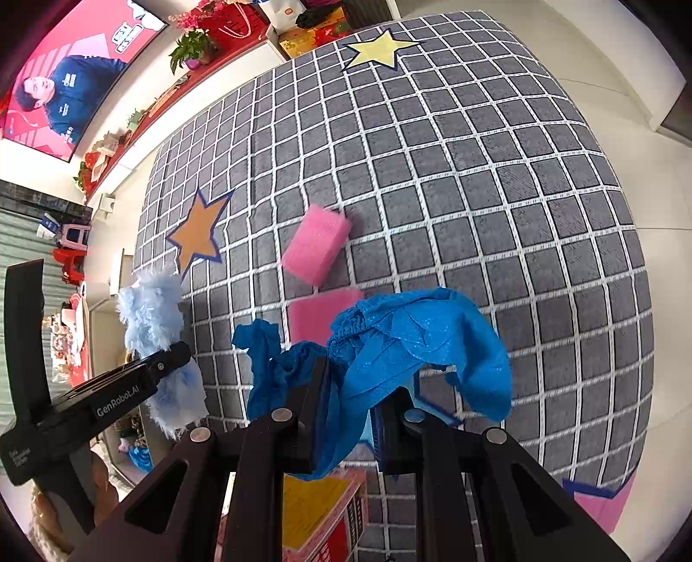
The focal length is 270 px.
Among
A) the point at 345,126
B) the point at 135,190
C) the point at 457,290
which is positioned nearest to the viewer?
the point at 457,290

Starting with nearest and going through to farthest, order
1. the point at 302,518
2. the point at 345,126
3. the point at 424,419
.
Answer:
the point at 424,419 → the point at 302,518 → the point at 345,126

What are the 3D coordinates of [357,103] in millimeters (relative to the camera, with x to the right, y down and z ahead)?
(10, -238, 268)

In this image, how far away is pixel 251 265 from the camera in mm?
291

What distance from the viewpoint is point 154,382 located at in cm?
12.0

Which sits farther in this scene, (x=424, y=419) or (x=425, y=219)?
(x=425, y=219)

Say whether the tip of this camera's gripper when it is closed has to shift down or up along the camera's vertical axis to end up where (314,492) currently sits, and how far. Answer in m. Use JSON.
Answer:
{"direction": "down", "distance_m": 0.136}

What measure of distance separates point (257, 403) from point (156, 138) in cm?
226.6

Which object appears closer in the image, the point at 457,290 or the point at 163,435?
the point at 457,290

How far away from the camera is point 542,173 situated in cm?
18.7

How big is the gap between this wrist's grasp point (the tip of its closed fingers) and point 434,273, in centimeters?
12.9

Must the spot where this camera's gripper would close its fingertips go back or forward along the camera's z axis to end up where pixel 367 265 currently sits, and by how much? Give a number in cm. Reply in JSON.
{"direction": "forward", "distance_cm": 11.4}

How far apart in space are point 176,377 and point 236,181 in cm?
27.0

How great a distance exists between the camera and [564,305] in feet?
0.57

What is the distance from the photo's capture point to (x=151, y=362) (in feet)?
0.46

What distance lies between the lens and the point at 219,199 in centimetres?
32.7

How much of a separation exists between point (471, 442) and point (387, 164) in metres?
0.25

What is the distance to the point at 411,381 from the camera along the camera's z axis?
218 millimetres

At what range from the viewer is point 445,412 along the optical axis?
8.06 inches

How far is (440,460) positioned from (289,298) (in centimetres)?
23.3

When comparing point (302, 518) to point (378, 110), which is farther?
point (378, 110)

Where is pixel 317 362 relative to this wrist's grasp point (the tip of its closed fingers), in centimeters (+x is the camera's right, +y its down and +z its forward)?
(-1.4, -1.0, -2.6)

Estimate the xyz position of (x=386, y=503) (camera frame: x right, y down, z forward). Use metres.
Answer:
(0.038, 0.212, 0.211)

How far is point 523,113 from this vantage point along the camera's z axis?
0.19 meters

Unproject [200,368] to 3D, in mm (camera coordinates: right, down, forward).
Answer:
(-200, 98, 310)

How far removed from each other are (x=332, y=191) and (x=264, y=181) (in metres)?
0.10

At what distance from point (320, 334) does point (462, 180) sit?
0.19m
